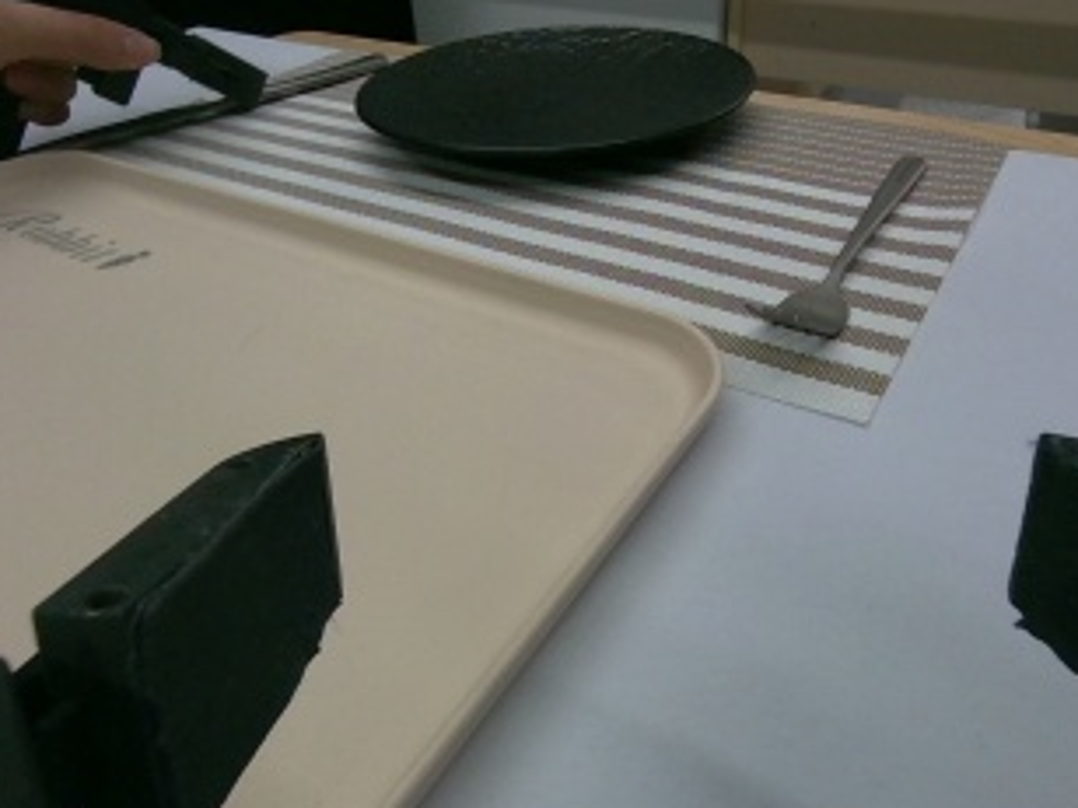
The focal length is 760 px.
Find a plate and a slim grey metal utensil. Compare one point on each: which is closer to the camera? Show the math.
Plate: at (540, 92), depth ≈ 42.4 cm
Slim grey metal utensil: at (810, 313), depth ≈ 25.7 cm
Depths: 25.7 < 42.4
Closer to the camera: slim grey metal utensil
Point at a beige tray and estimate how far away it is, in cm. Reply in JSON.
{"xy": [127, 323], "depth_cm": 26.9}
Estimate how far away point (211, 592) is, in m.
0.067
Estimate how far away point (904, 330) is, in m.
0.250
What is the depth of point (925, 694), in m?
0.153
